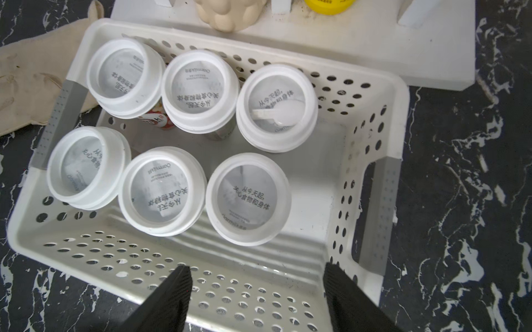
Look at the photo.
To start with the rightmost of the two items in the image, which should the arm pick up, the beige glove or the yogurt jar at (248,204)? the yogurt jar
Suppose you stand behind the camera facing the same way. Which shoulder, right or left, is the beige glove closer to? left
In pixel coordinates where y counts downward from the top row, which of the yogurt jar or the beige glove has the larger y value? the yogurt jar
